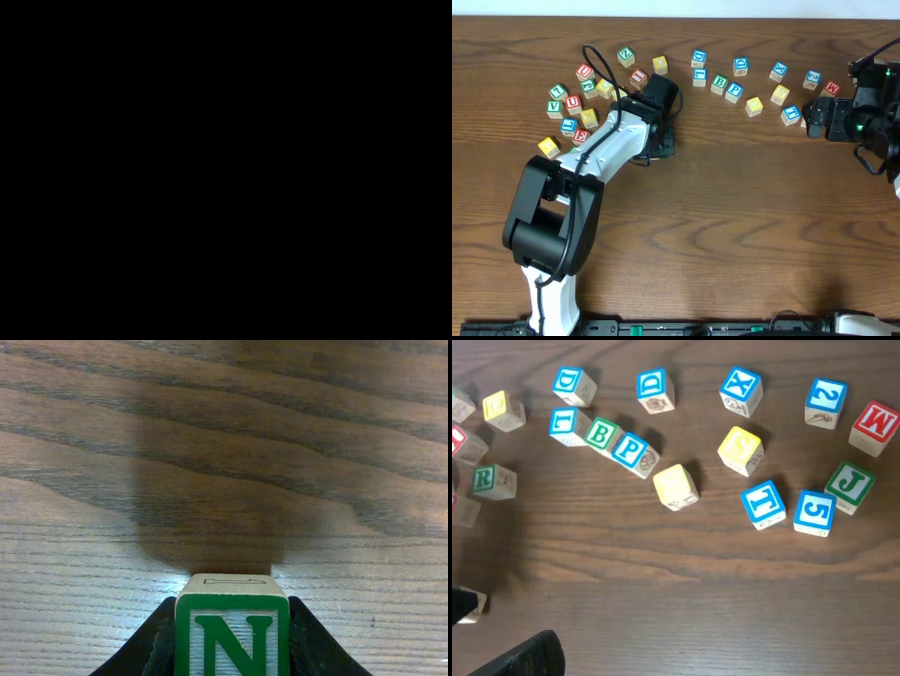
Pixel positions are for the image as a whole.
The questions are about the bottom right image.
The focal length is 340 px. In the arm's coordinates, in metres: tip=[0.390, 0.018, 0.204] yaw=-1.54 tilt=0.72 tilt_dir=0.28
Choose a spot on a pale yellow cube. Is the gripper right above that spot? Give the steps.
Pale yellow cube: pixel (676, 484)
Spot straight below the gripper: (776, 629)
Offset right in the picture ≈ -0.084 m
Offset up in the picture ≈ 0.127 m
Picture right, in the arm's axes = (cos(yaw), sin(yaw)) = (cos(-1.54), sin(-1.54)) = (0.031, -1.000)
Picture up, in the arm's axes = (-sin(yaw), cos(yaw)) = (1.000, 0.031)
Move = offset right · picture right + offset up · picture up = -0.084 · (0.031, -1.000) + 0.127 · (1.000, 0.031) = (0.124, 0.088) m
New position = tip + move = (0.390, 0.018) + (0.124, 0.088) = (0.514, 0.106) m
Distance to move = √(0.124² + 0.088²) = 0.152 m
Lined up (within 0.02 m)? 0.152 ≥ 0.02, so no
